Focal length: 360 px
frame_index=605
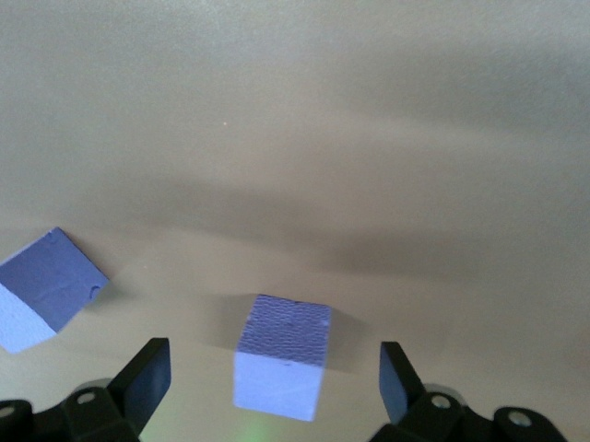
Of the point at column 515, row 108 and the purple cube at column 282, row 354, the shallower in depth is the point at column 515, row 108.
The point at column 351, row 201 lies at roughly 230 mm from the camera.
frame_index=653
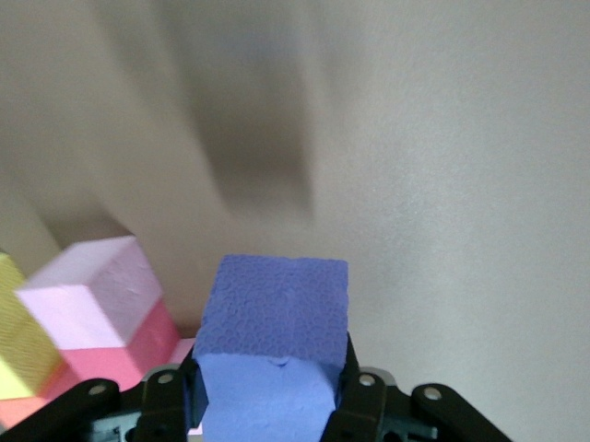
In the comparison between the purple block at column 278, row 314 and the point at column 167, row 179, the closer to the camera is the purple block at column 278, row 314.
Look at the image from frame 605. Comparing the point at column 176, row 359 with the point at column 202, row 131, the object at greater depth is the point at column 176, row 359.
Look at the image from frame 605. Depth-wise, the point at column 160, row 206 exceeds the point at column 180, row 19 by 62 mm.
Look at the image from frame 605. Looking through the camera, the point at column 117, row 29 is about 201 mm away.
